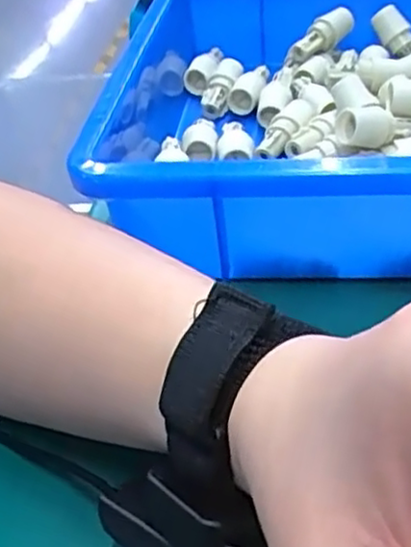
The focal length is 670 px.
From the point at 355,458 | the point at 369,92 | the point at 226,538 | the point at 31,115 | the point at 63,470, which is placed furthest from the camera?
the point at 31,115

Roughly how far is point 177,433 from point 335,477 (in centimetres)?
7.3

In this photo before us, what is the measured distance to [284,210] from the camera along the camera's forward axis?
294 mm

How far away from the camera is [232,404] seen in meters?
0.176

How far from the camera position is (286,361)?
0.172 m

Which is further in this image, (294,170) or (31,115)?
(31,115)

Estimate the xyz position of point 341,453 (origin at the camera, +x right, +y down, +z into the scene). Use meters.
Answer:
(0.026, 0.034, 0.127)

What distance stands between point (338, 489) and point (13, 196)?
0.747 feet

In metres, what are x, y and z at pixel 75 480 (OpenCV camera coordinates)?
(-0.050, 0.080, 0.262)

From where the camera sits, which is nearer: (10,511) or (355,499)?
(355,499)

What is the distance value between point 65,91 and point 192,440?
138.2 cm

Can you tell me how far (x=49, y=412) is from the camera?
0.270 metres

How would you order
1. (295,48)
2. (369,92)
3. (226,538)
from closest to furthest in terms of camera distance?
(226,538), (369,92), (295,48)

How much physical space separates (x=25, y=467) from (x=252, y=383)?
14.1 cm

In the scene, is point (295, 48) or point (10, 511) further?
point (295, 48)

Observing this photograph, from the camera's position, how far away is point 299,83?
46.5cm

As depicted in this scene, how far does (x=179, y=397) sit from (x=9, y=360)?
110mm

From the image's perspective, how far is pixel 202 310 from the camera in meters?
0.198

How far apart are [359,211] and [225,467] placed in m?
0.145

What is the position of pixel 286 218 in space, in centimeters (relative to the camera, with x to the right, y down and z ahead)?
(3.6, -2.5, 30.0)

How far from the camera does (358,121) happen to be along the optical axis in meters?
0.368

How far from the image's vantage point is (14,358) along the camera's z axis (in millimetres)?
271

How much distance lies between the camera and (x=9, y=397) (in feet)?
0.910
